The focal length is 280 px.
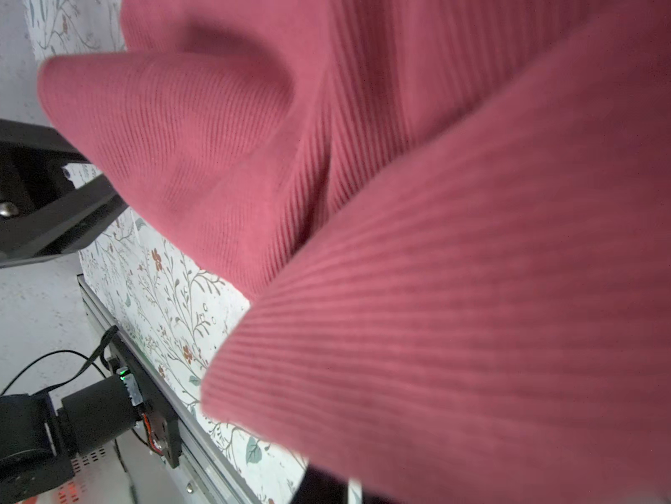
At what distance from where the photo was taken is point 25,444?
0.268 meters

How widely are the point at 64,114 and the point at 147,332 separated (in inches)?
10.22

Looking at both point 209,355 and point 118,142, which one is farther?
point 209,355

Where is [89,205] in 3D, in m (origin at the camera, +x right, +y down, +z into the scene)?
(-0.131, -0.024, 0.161)

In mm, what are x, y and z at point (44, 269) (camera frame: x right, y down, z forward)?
(-497, 27, 523)

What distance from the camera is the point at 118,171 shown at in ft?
0.379

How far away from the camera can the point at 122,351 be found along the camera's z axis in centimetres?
37.0

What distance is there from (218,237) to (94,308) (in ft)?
1.815

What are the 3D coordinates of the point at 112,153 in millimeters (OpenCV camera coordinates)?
(-83, -35, 111)

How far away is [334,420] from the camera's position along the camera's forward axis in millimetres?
65

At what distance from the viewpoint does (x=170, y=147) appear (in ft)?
0.341

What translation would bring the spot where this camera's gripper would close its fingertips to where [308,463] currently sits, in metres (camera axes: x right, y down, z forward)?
(-0.012, -0.003, -0.029)

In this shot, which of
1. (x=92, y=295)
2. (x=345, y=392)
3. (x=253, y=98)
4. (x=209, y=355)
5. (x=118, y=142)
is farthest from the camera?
(x=92, y=295)

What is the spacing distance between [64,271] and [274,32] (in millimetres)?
659

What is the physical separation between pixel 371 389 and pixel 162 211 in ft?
0.344

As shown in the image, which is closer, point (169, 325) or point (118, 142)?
point (118, 142)

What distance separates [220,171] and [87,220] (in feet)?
0.454

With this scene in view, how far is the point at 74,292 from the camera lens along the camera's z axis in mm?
562

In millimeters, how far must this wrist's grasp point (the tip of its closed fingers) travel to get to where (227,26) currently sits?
130

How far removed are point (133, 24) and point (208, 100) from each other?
0.074m

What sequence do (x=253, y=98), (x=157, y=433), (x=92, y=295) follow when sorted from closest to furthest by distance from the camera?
(x=253, y=98) → (x=157, y=433) → (x=92, y=295)

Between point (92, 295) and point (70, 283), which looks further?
point (70, 283)

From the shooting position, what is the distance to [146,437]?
1.294ft

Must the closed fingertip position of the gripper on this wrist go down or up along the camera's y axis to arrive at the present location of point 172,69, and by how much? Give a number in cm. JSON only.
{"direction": "up", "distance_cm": 10.4}

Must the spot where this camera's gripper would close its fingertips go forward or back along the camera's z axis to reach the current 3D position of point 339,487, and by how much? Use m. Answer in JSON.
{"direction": "back", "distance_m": 0.033}

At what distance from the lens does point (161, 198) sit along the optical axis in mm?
116

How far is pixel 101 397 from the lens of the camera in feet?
1.067
